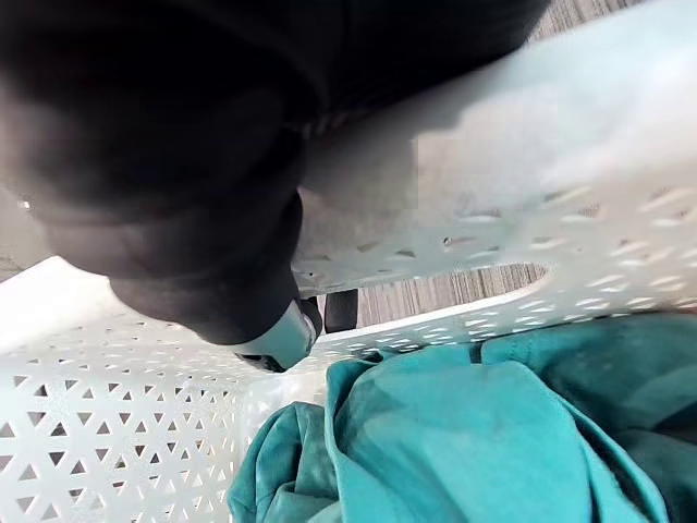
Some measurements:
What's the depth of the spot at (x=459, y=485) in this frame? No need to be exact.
12 cm

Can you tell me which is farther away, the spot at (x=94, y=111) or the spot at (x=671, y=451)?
the spot at (x=671, y=451)

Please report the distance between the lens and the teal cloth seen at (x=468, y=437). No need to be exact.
12 cm

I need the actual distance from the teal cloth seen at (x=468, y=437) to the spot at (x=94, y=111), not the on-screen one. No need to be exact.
14 cm

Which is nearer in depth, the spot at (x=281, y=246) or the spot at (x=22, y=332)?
the spot at (x=281, y=246)

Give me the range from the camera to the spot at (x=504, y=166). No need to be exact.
6 cm

